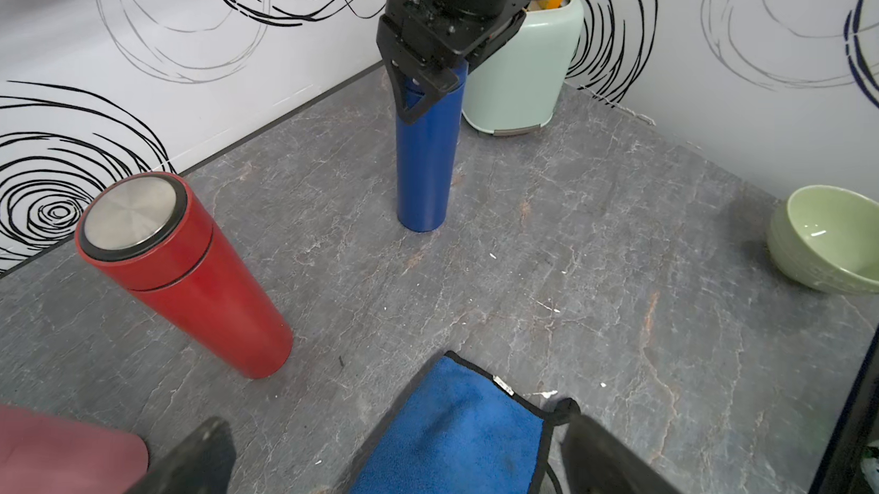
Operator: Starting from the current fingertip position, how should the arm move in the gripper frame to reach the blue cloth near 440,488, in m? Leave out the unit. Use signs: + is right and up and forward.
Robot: 0.033, -0.195, 0.094
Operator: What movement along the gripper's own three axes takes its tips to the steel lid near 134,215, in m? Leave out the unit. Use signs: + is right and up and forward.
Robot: -0.149, 0.003, 0.122
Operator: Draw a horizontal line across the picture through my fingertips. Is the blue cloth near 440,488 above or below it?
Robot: below
